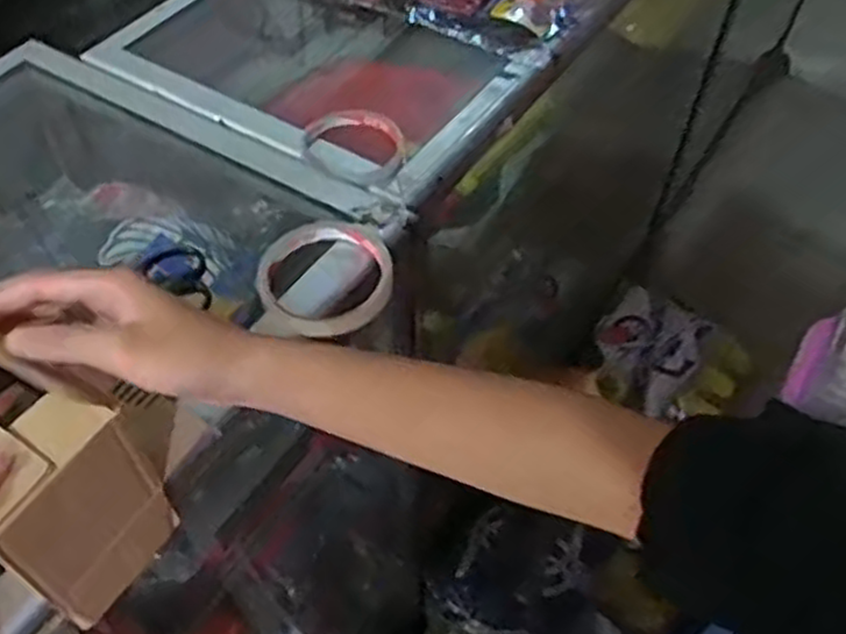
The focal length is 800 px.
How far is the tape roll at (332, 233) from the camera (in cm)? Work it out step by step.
Endpoints: (255, 279), (393, 279)
True size ≈ 9.1 cm
Size in the image = 393 − 255 = 138 px
Distance from the camera = focal length × true size ÷ size in the image = 800 × 9.1 ÷ 138 = 52.8 cm
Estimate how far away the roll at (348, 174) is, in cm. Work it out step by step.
Endpoints: (301, 147), (408, 147)
True size ≈ 8.6 cm
Size in the image = 408 − 301 = 107 px
Distance from the camera = focal length × true size ÷ size in the image = 800 × 8.6 ÷ 107 = 64.3 cm
